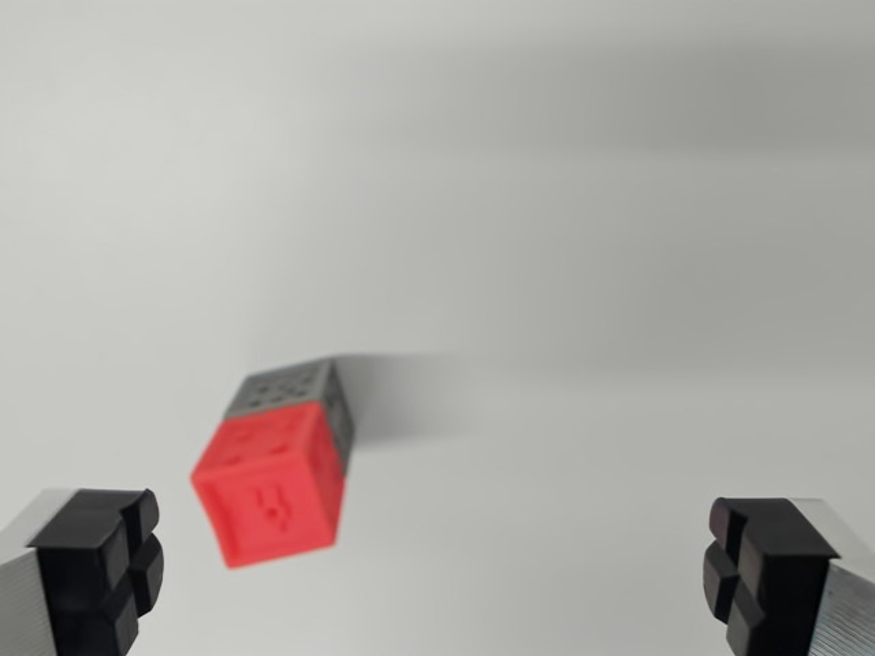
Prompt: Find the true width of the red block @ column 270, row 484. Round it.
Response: 0.07 meters.

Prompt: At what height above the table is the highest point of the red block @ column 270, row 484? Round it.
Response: 0.11 meters.

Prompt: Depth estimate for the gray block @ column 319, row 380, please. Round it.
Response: 0.39 meters.

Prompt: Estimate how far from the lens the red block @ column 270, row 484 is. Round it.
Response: 0.32 meters.

